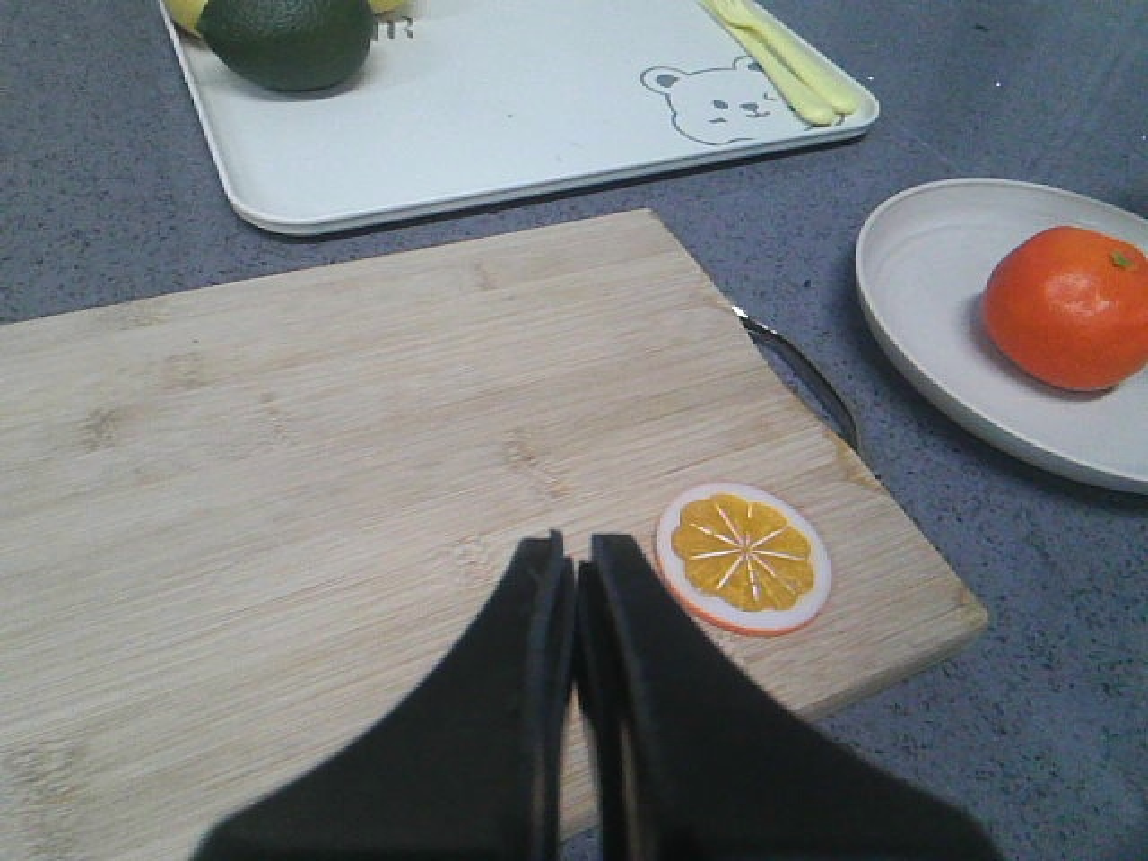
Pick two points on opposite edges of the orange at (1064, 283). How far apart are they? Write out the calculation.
Physical size ≈ 6.8 cm
Endpoints: (1064, 226), (1064, 388)
Size in pixels = 388 - 226 = 162 px
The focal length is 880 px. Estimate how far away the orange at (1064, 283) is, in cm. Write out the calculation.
Depth = focal length · physical size / size in pixels = 880 · 6.8 / 162 = 36.9 cm
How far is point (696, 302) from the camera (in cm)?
38.0
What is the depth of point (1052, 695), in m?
0.290
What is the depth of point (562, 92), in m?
0.522
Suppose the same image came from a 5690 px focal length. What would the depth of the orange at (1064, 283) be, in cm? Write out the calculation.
Depth = focal length · physical size / size in pixels = 5690 · 6.8 / 162 = 238.8 cm
